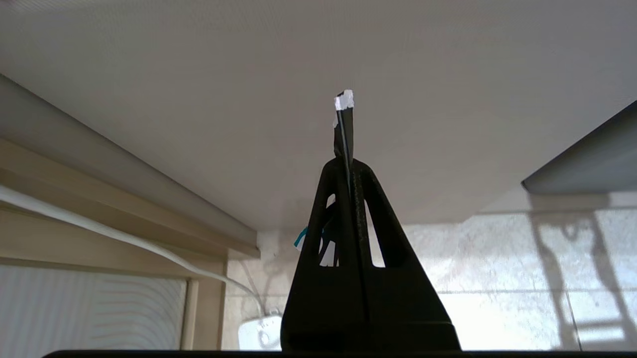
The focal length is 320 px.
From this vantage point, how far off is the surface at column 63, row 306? 0.316 m.
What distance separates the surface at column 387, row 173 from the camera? 0.360 m.
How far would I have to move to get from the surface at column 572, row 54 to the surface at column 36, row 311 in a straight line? 0.456 m.
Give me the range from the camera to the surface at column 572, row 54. 0.189 m.
